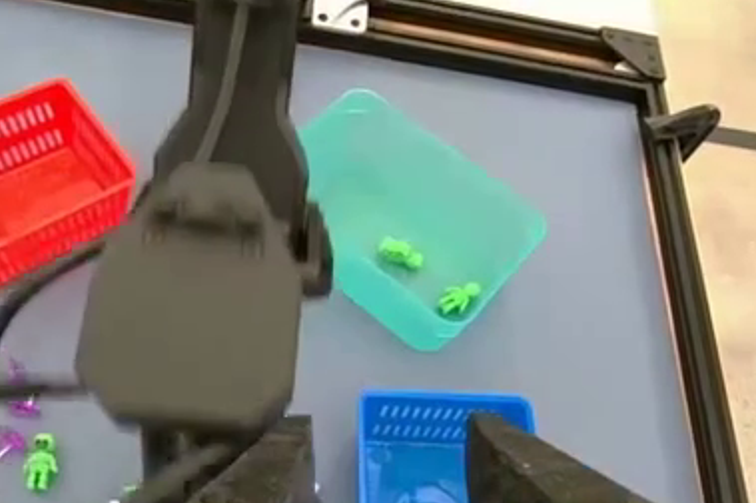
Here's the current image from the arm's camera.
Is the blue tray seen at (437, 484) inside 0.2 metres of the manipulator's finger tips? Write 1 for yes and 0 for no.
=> 0
